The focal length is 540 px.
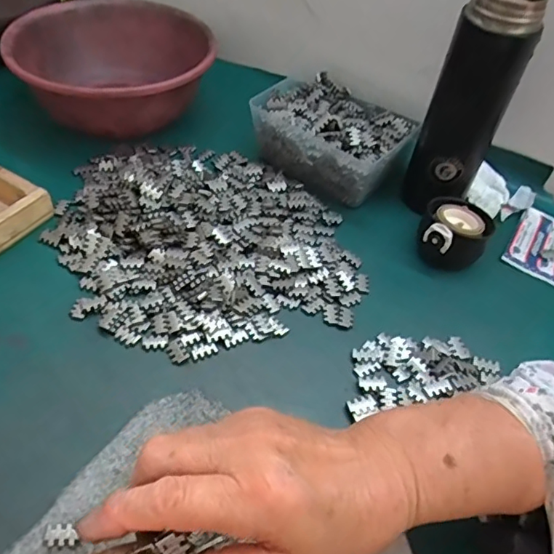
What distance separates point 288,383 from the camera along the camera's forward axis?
1.327 ft

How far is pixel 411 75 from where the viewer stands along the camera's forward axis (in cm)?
57.9

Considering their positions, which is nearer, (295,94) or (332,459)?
(332,459)

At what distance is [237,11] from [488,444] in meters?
0.601

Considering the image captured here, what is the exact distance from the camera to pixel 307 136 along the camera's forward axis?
1.775 feet

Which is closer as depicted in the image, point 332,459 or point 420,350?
point 332,459

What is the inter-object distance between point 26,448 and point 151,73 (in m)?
0.493

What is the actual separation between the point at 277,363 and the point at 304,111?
28.7 centimetres

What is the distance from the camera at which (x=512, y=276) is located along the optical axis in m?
0.497

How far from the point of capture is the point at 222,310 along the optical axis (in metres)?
0.432

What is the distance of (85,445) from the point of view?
0.355 metres

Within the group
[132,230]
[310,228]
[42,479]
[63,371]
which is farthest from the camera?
[310,228]

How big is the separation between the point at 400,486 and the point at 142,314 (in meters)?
0.248

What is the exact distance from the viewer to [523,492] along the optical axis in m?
0.264

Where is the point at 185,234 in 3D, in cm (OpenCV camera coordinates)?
(-8.2, -3.8, 48.0)

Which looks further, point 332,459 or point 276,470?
point 332,459

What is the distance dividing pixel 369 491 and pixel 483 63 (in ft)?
1.164

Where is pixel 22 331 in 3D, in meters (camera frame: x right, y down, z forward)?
(-0.196, 0.042, 0.414)

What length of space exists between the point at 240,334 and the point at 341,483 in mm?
197

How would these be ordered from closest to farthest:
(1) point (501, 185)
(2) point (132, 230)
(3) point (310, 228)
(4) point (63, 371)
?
1. (4) point (63, 371)
2. (2) point (132, 230)
3. (3) point (310, 228)
4. (1) point (501, 185)

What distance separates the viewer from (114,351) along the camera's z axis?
0.407 m

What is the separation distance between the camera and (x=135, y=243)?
1.538 feet

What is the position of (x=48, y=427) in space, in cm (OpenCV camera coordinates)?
(-15.5, 10.2, 36.3)
